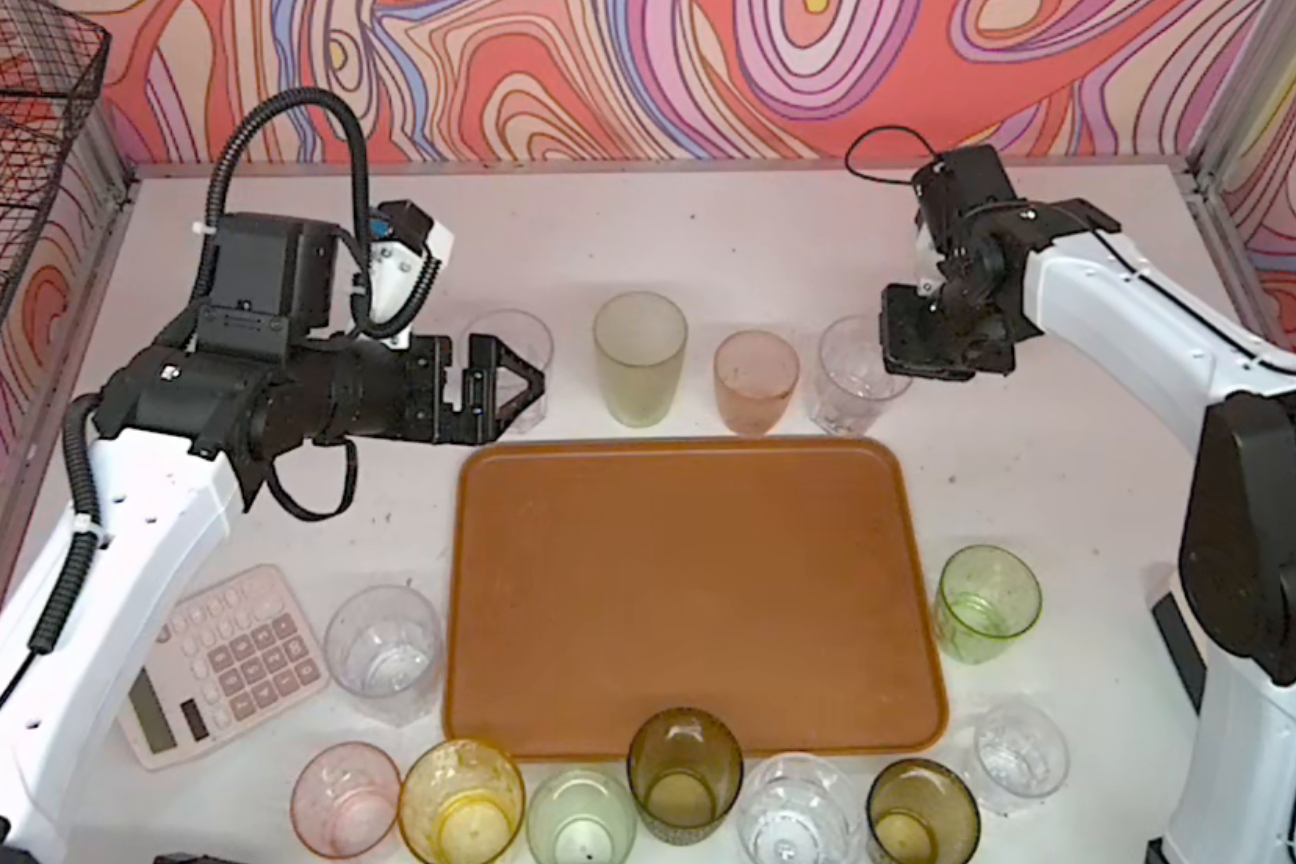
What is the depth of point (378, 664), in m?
0.89
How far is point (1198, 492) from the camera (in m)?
0.56
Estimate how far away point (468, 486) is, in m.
0.98
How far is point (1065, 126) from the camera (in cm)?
124.6
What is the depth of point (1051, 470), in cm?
100.0
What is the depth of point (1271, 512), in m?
0.53
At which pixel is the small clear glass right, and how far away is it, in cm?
(1021, 756), 83.4 cm
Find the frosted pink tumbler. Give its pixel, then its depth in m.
(755, 371), 1.018 m
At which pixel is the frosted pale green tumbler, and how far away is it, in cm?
(644, 334), 96.6 cm
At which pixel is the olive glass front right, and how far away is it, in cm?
(922, 824), 81.6 cm
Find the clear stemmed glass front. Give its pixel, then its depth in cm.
(800, 814), 82.3 cm
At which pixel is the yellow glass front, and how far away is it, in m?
(462, 805), 0.824 m
